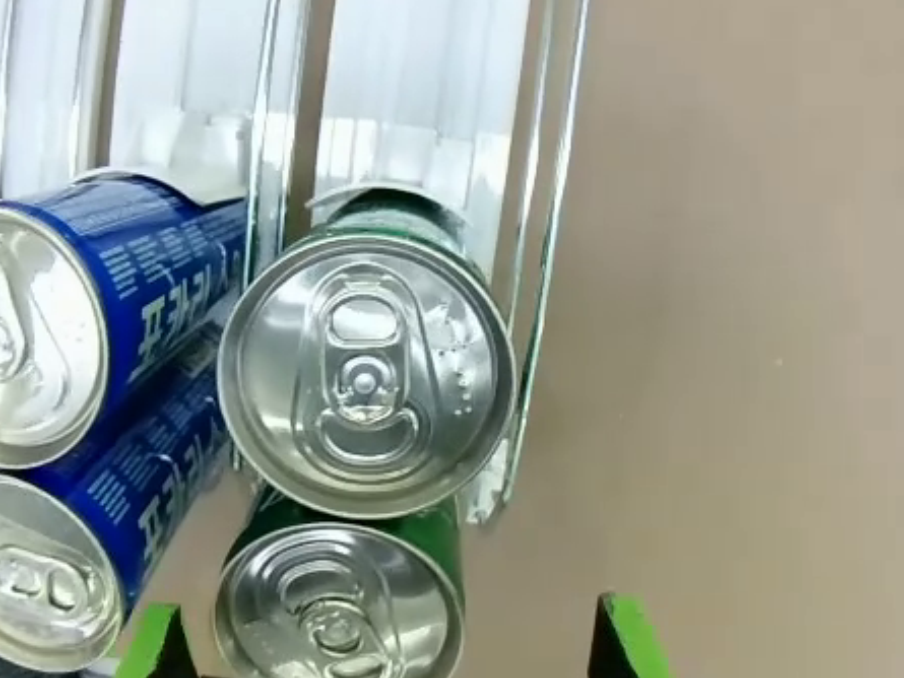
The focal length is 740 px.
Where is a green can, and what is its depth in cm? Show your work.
Location: (338, 609)
Endpoints: (217, 601), (462, 618)
Apparent size = √((462 − 217)² + (618 − 601)²) = 246 px
Actual size ≈ 4.9 cm
Depth = focal length × actual size / apparent size = 740 × 4.9 / 246 = 14.7 cm
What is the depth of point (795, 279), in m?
0.259
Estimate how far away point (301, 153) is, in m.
0.243
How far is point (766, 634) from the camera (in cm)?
31.3
